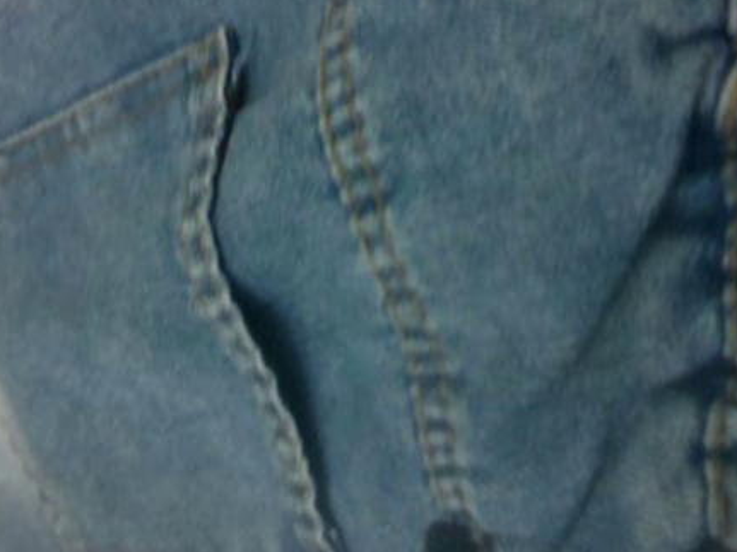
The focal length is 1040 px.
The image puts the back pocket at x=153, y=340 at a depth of 214 millimeters.
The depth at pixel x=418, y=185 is 149 millimeters.
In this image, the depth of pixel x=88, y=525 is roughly 256 millimeters.
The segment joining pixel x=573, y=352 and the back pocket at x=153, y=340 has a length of 104 millimeters.
